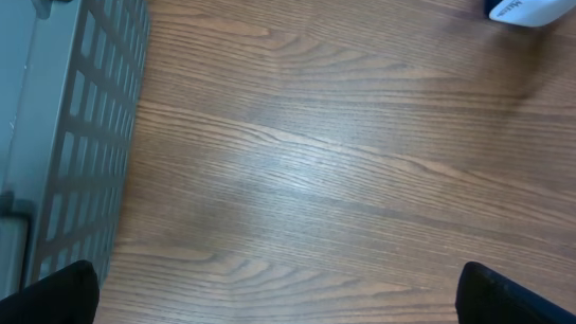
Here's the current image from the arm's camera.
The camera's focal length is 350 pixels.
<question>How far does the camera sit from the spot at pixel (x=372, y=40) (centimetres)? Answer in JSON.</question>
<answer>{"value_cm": 45.1}</answer>
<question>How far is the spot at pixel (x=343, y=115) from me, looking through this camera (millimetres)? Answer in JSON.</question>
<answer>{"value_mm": 439}</answer>
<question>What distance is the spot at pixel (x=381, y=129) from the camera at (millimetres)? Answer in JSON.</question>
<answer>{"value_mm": 446}</answer>
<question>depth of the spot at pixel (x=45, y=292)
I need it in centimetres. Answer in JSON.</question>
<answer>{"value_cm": 7.5}</answer>
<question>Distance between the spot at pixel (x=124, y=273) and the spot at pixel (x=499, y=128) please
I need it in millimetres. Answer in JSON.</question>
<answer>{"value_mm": 512}</answer>
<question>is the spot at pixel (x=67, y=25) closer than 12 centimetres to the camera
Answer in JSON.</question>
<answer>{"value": false}</answer>
